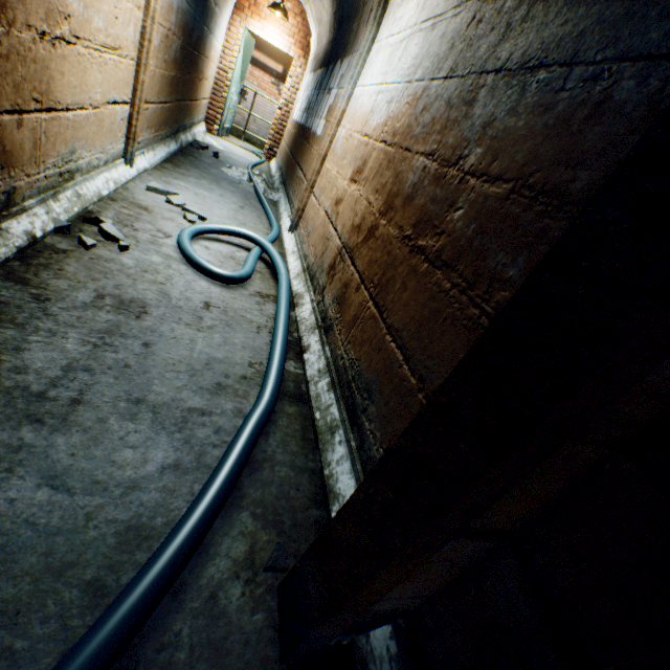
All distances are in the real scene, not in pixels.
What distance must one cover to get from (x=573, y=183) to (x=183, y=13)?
4.64 meters

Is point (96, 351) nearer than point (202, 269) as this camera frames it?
Yes

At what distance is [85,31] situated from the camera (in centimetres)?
186

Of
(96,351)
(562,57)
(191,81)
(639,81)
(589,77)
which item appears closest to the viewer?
(639,81)

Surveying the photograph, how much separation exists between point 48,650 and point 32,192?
2.09 meters

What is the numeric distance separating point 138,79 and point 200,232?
1375mm

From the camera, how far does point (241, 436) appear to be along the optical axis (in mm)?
1305

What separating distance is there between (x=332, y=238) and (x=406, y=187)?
92 centimetres

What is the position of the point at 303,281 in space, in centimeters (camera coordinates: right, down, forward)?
(-26, -45, 277)

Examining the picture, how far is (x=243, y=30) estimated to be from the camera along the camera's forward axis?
6.80 metres

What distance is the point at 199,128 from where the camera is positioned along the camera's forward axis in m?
6.83

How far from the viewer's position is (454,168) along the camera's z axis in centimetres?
132

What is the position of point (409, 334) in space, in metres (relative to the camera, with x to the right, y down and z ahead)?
(0.29, 0.00, 1.29)

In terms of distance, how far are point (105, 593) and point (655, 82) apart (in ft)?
5.79

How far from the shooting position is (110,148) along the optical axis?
2693mm

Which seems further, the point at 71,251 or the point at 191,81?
the point at 191,81

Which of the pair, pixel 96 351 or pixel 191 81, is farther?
pixel 191 81

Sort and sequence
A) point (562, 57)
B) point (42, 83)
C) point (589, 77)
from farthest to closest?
point (42, 83) > point (562, 57) > point (589, 77)

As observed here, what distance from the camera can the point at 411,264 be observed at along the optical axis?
1.41 metres

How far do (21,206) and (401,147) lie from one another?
6.63 ft

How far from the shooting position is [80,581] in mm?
845

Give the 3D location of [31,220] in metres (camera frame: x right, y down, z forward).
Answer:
(-1.63, -0.62, 1.80)

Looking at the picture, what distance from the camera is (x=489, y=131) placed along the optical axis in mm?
1193
